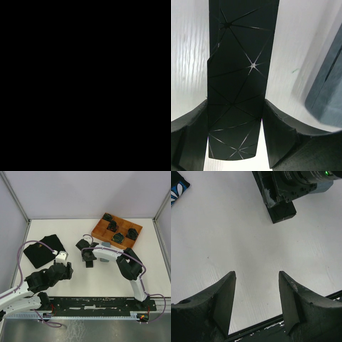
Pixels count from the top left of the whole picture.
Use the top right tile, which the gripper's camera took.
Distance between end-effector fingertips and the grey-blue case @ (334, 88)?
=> Approx. 9.5 centimetres.
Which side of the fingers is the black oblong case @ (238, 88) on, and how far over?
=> 0.2 centimetres to the right.
